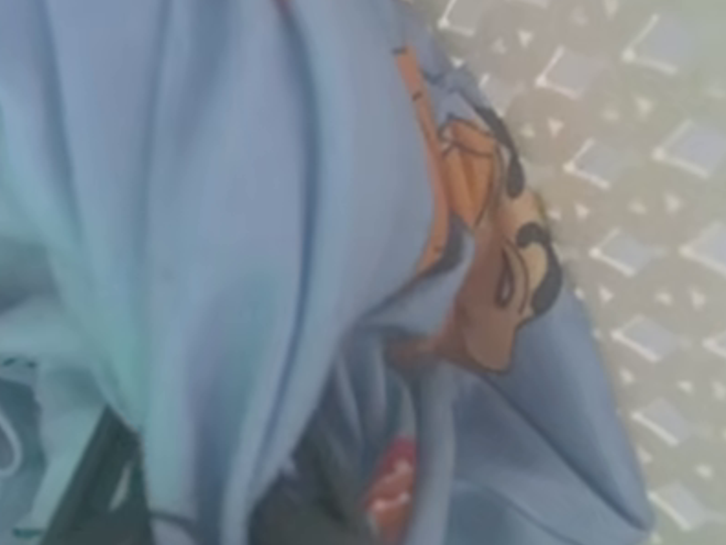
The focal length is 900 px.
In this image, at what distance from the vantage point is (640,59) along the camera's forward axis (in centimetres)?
10.7

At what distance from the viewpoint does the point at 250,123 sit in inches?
3.09

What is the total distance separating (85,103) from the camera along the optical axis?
0.08 m

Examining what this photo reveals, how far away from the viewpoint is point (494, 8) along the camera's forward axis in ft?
0.39

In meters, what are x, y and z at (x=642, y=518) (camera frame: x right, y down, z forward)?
(0.039, 0.035, 0.133)

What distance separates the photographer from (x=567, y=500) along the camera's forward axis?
0.13 m

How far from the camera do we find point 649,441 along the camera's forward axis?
129mm

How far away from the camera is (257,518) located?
0.260ft

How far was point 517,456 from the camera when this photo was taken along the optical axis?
0.13 metres

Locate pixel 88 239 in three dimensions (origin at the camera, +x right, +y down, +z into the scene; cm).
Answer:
(-2.4, -0.3, 7.8)

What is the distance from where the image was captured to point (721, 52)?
9.9cm

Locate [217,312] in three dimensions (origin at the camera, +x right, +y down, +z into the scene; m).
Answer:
(-0.013, 0.004, 0.079)
